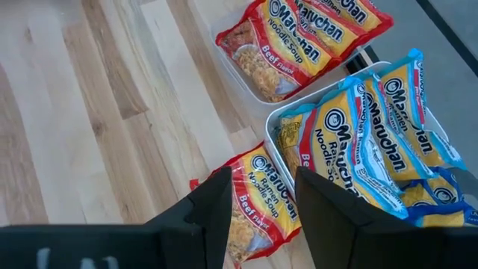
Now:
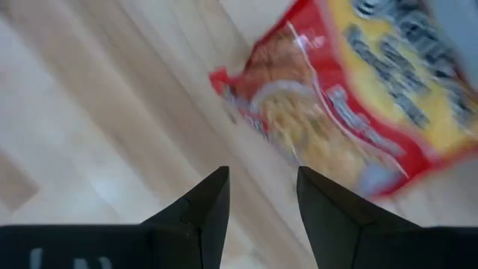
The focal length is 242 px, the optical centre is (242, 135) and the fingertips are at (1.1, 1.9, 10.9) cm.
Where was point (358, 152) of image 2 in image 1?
[251, 227]
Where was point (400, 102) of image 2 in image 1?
[269, 205]
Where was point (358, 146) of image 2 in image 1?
[251, 224]
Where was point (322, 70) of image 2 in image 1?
[238, 187]
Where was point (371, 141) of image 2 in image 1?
[256, 222]
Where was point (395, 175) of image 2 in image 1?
[267, 243]
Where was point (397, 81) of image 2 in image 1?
[268, 197]
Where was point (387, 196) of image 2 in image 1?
[264, 255]
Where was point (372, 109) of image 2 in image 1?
[257, 207]
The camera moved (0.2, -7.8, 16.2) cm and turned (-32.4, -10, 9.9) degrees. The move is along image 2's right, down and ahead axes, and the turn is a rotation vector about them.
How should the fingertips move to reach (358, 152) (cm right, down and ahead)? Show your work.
Same point in image 1: (251, 227)
Lens distortion: small
Corrected for the turn = (251, 227) rotated by (32.4, 10, -9.9) degrees = (297, 80)
Parallax in y = 80 - 152 = -72 px
Pixels from centre = 80 - 135 = -55 px
Depth = (focal length · move down - pixels from centre · move ahead) / parallax = (242 · (-7.8) - (-55) · 16.2) / (-72) = (-1887.6 - (-891)) / (-72) = -996.6 / (-72) = 13.8 cm
Right of the camera = (x - centre x) · depth / focal length = (358 - 242) · 13.8 / 242 = 6.6 cm
Down from the camera = (y - centre y) · depth / focal length = (152 - 135) · 13.8 / 242 = 1.0 cm
Offset = (right, down, depth) - fingertips = (6.6, 1.0, 13.8) - (1.1, 1.9, 10.9) = (5.5, -0.9, 2.9) cm
Would the fingertips close on that exact spot? no
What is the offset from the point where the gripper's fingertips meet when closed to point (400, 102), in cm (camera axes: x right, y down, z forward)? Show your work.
Same point in image 1: (269, 205)
Lens distortion: small
Corrected for the turn = (269, 205) rotated by (32.4, 10, -9.9) degrees = (314, 55)
Parallax in x = 314 - 400 = -86 px
Pixels from centre = 314 - 242 = 72 px
Depth = (focal length · move right - pixels from centre · move ahead) / parallax = (242 · 0.2 - 72 · 16.2) / (-86) = (48.4 - 1166.4) / (-86) = -1118 / (-86) = 13.0 cm
Right of the camera = (x - centre x) · depth / focal length = (400 - 242) · 13.0 / 242 = 8.5 cm
Down from the camera = (y - centre y) · depth / focal length = (102 - 135) · 13.0 / 242 = -1.8 cm
Offset = (right, down, depth) - fingertips = (8.5, -1.8, 13.0) - (1.1, 1.9, 10.9) = (7.4, -3.7, 2.1) cm
Would the fingertips close on that exact spot? no
